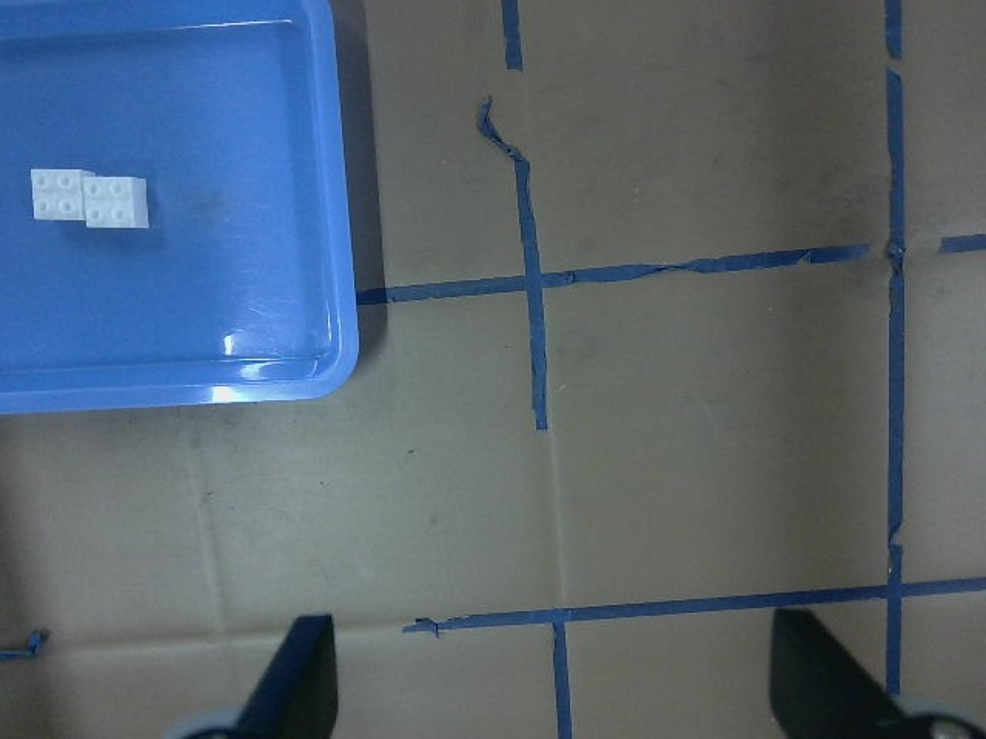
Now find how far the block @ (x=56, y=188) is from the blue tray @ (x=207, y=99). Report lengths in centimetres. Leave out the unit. 11.1
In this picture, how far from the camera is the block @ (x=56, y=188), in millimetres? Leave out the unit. 455
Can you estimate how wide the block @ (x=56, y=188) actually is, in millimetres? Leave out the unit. 32
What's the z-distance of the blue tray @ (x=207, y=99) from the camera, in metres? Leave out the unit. 0.463
